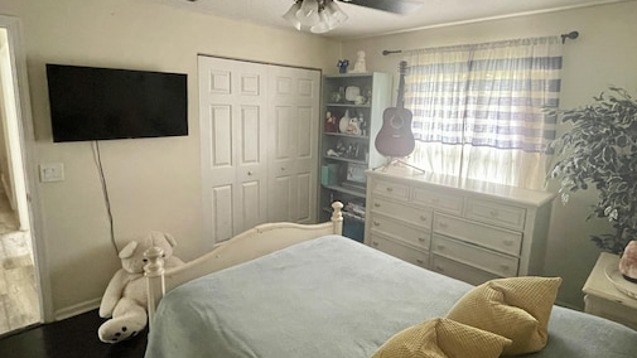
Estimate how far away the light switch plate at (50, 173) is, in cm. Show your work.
Edges: (39, 172), (64, 172)
Real size ≈ 16.7 cm
Apparent size = 64 - 39 = 25 px
Focal length ≈ 340 px
Depth = focal length · real size / apparent size = 340 · 16.7 / 25 = 227.1 cm
